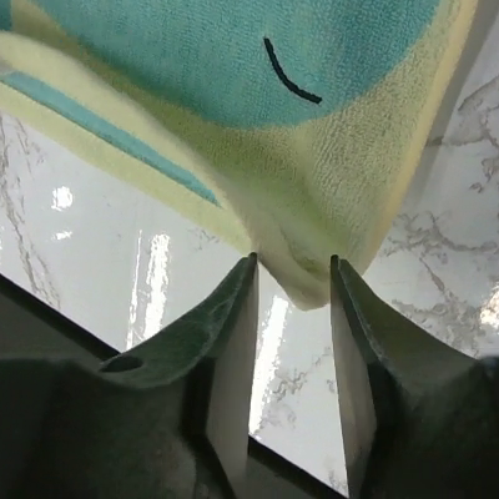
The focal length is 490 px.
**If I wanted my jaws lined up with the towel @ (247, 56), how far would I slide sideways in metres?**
0.016 m to the left

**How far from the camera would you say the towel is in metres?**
0.172 m

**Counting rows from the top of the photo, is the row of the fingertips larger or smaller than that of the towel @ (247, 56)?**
larger

